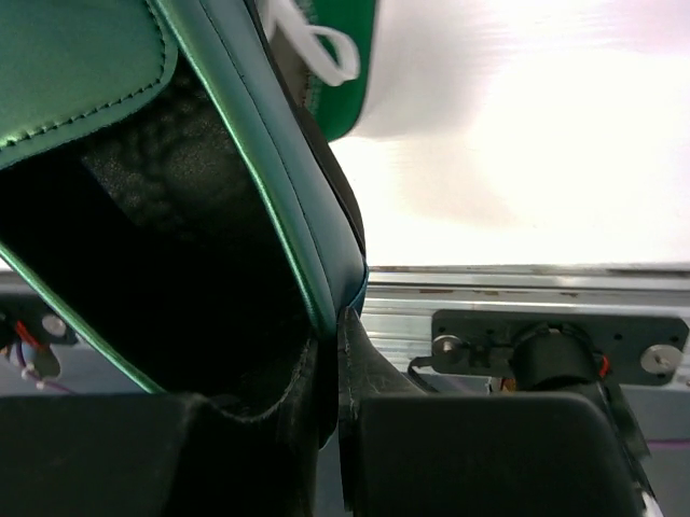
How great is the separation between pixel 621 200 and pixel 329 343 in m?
0.271

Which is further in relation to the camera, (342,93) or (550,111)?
(550,111)

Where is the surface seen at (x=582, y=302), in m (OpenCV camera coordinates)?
(0.191, 0.033, 0.342)

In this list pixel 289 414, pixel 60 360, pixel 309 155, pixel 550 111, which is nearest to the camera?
pixel 289 414

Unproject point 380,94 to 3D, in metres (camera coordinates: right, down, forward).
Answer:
(0.022, -0.113, 0.287)

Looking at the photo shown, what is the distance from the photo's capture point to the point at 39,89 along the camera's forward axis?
0.085m

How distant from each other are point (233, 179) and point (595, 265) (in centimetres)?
28.6

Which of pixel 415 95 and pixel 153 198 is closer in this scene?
pixel 153 198

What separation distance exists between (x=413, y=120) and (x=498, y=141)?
6.0 centimetres

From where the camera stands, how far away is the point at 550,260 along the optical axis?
32.8cm

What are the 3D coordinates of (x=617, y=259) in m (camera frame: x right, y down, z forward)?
(0.203, -0.002, 0.317)

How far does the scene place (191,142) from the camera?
0.518ft

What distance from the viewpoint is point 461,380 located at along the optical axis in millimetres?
409

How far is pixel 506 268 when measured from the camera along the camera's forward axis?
0.340m

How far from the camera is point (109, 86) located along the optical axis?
0.088 meters

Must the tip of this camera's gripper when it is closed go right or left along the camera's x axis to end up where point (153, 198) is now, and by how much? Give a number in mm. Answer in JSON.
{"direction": "left", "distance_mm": 69}

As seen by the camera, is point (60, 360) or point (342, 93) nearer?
point (342, 93)

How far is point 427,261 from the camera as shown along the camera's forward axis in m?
0.350

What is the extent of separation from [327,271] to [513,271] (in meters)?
0.262

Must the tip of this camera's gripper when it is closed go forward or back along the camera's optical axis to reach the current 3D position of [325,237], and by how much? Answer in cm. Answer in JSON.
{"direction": "back", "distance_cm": 2.8}

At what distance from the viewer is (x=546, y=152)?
287mm

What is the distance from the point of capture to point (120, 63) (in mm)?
88

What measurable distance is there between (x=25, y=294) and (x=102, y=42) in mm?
495

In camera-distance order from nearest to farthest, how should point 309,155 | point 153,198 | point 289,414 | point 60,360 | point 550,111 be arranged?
point 289,414
point 309,155
point 153,198
point 550,111
point 60,360

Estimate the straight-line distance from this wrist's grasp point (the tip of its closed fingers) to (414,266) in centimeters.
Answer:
21.5

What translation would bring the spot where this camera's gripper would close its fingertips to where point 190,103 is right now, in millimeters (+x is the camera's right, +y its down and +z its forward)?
(-52, -77, 5)
